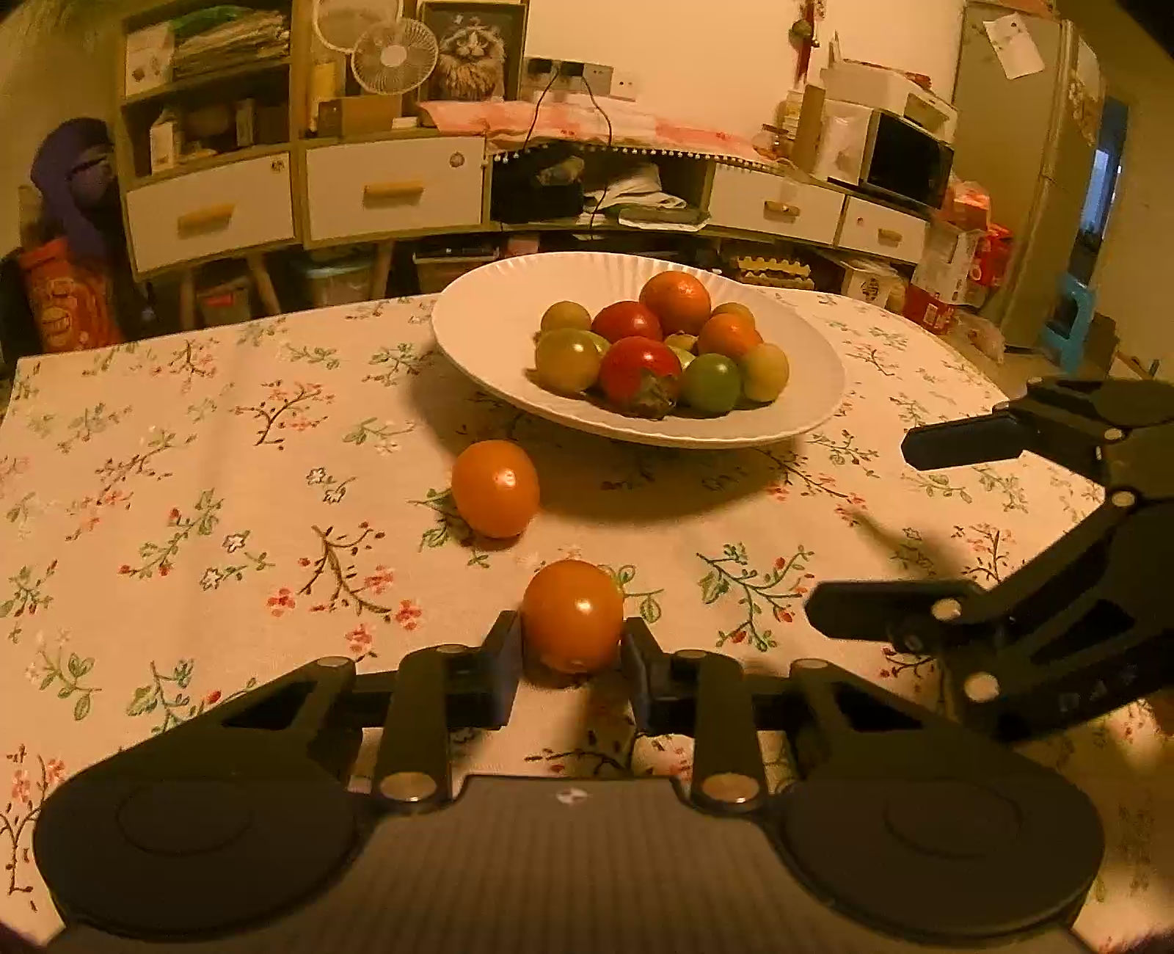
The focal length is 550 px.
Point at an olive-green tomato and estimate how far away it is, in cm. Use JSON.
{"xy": [711, 382], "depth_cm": 23.4}
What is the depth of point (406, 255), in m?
1.074
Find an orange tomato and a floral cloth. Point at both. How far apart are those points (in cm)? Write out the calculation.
Orange tomato: pixel (495, 478), depth ≈ 18.9 cm
Floral cloth: pixel (221, 508), depth ≈ 19.0 cm
Offset in the image plane ≈ 11.6 cm
Depth offset = 19.0 − 18.9 = 0.1 cm
Distance = √(offset in the image plane² + depth offset²) = √(11.6² + 0.1²) = 11.6 cm
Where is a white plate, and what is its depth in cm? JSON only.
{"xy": [486, 316], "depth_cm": 27.3}
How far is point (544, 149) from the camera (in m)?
0.957
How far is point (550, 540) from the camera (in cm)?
20.1
